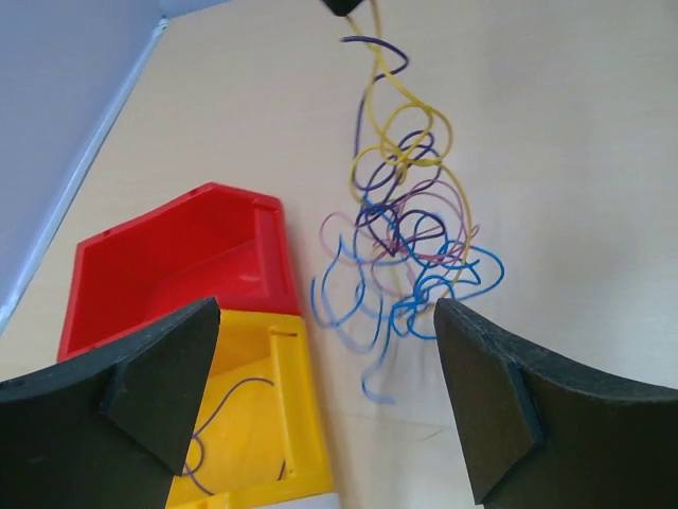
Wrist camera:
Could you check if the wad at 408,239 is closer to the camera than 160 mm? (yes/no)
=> no
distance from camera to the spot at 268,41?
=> 569 mm
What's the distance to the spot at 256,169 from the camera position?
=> 451 mm
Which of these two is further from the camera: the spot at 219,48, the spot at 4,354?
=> the spot at 219,48
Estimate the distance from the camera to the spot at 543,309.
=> 283 mm
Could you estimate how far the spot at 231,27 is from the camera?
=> 625 mm
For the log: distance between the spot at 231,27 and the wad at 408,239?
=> 492 mm
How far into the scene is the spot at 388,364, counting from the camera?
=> 302 mm
